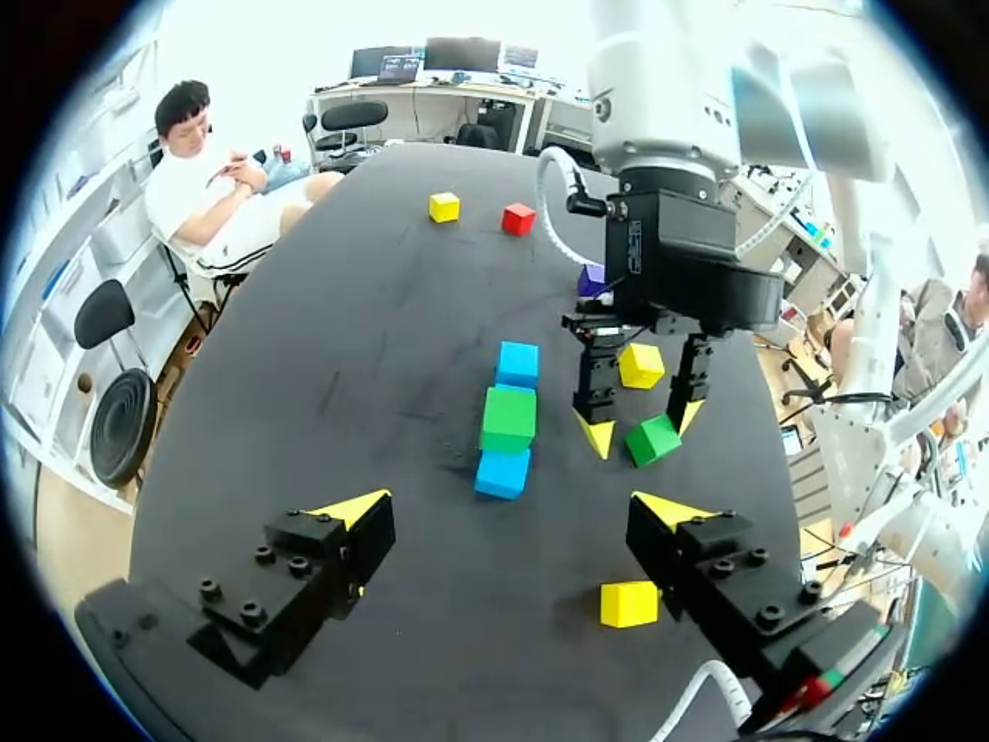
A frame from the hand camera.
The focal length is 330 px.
### To crop the small yellow cube at (444, 204) out of the photo while keeping the green cube at (510, 408), which edge should you trim from: bottom or top?
top

### If the picture were flipped upside down, would the green cube at (510, 408) be below the small yellow cube at (444, 204)?
no

